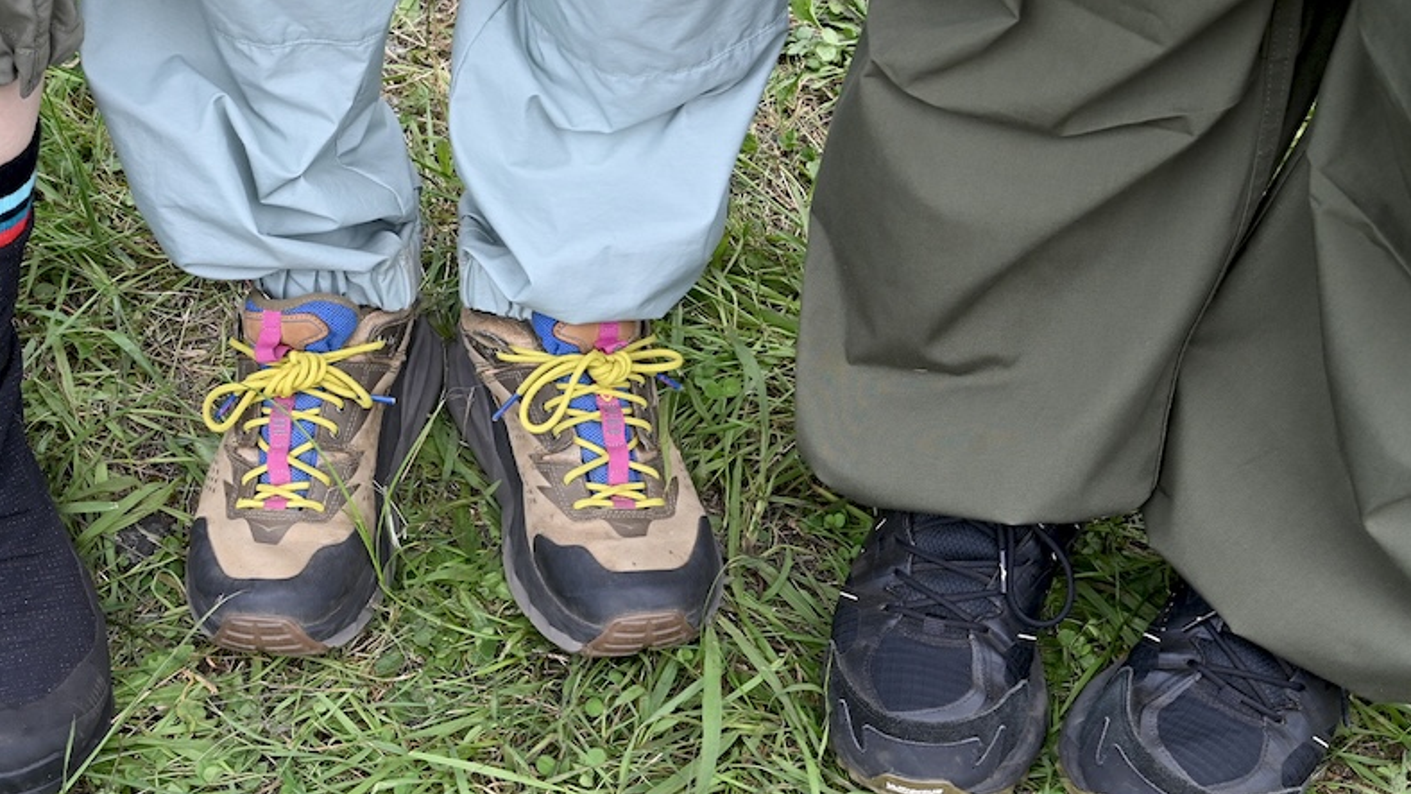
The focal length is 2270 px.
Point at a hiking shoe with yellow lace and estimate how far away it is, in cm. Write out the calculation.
Location: (308, 474)
Endpoints: (260, 649), (355, 305)
Apparent span = sqrt((355 - 260)^2 + (649 - 305)^2) = 357 px
Physical span ≈ 18.0 cm
Distance = focal length * physical span / apparent span = 2270 * 18.0 / 357 = 114.5 cm
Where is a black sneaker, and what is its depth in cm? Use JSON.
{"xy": [944, 656], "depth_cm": 107.4}
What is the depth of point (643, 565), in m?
1.113
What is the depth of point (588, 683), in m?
1.134
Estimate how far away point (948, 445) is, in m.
1.056
